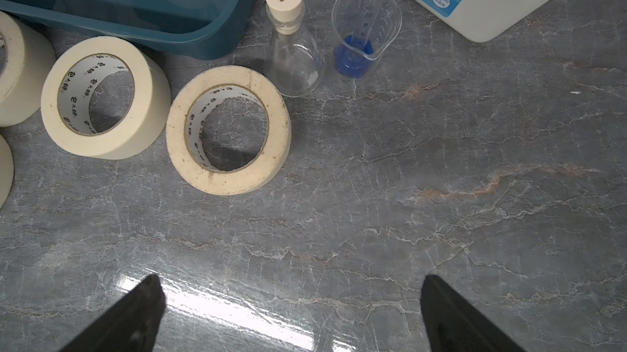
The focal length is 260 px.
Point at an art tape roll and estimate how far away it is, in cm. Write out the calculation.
Location: (225, 82)
Edges: (219, 67), (237, 194)
Size in pixels = sqrt((237 - 219)**2 + (194 - 67)**2) = 128 px
Actual size ~ 11.6 cm
Distance = focal length * actual size / size in pixels = 260 * 11.6 / 128 = 23.6 cm
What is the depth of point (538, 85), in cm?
27.1
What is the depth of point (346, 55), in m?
0.240
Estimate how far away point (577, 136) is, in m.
0.260
